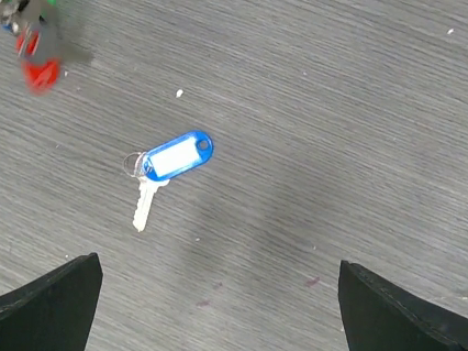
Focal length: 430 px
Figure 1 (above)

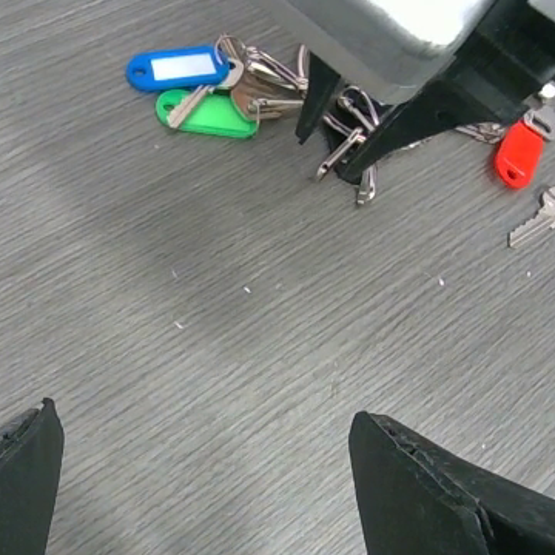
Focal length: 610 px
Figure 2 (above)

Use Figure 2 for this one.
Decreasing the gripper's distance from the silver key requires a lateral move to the right.
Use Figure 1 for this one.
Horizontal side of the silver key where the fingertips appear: right
